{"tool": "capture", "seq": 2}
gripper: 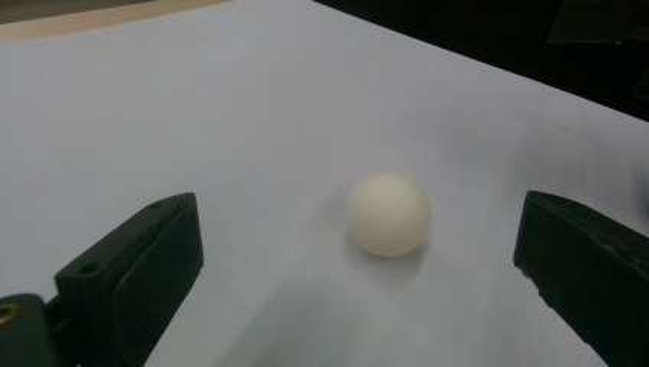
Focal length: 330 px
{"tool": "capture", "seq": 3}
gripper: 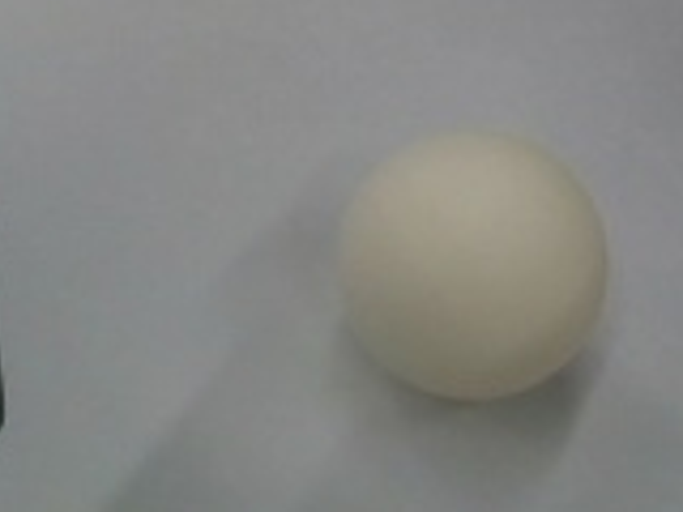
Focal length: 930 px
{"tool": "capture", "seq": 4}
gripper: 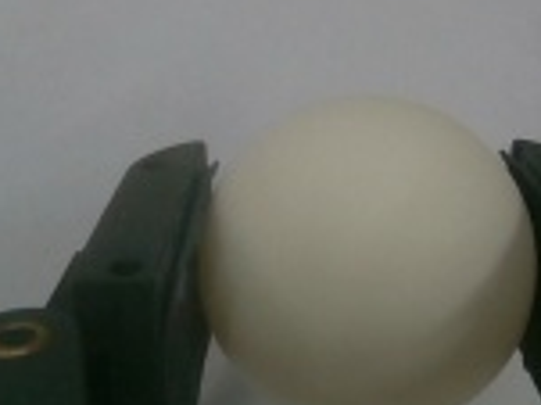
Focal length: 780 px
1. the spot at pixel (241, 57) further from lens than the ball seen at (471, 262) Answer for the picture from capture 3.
Yes.
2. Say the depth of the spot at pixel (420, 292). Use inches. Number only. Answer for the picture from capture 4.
2.7
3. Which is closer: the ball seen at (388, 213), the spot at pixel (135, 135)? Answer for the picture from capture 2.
ball seen at (388, 213)
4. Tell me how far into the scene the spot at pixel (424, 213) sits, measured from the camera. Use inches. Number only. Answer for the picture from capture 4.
2.8
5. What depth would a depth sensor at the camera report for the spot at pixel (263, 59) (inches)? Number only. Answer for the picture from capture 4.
6.7
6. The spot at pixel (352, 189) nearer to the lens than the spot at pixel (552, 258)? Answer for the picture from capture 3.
No.
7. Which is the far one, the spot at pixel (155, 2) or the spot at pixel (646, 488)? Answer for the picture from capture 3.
spot at pixel (155, 2)
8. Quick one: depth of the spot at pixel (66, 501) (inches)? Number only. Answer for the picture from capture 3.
5.2
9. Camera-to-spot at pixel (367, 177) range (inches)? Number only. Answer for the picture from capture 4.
2.8
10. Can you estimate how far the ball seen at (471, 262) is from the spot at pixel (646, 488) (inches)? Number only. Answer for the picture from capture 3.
2.0
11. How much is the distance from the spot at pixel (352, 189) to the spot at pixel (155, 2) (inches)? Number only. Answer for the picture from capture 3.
2.6
